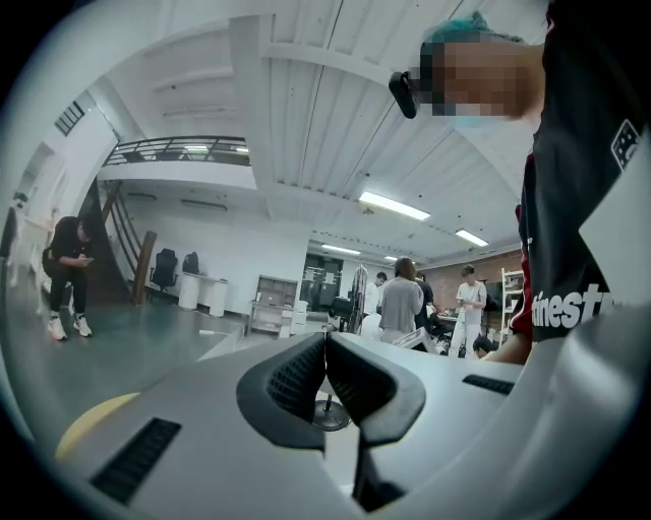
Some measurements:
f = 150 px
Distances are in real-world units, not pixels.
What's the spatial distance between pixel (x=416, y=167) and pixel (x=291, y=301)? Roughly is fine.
Approx. 3.6 metres
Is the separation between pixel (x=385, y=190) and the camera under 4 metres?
Yep
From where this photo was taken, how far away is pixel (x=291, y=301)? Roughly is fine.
Approx. 3.5 metres
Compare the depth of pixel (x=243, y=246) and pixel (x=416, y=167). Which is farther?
Pixel (x=243, y=246)
